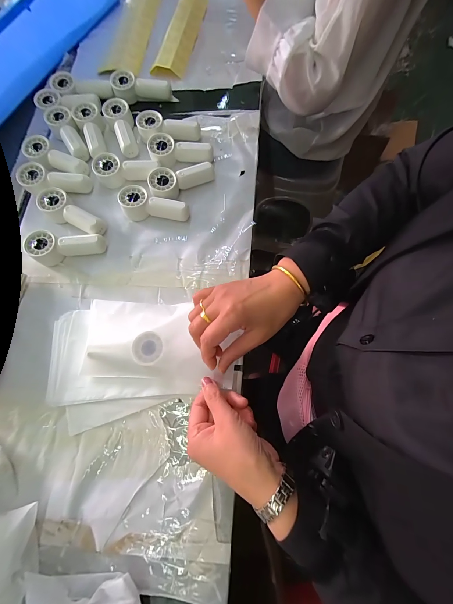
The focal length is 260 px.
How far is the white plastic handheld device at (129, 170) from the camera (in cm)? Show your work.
Edge pixels: (91, 165), (147, 176)
Physical size ≈ 9.9 cm
Apparent size = √((147 - 91)² + (176 - 165)²) = 57 px
Depth = focal length · physical size / apparent size = 260 · 9.9 / 57 = 45.2 cm
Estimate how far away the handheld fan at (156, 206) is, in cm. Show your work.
Edge pixels: (119, 204), (187, 205)
Physical size ≈ 11.2 cm
Apparent size = √((187 - 119)² + (205 - 204)²) = 68 px
Depth = focal length · physical size / apparent size = 260 · 11.2 / 68 = 42.8 cm
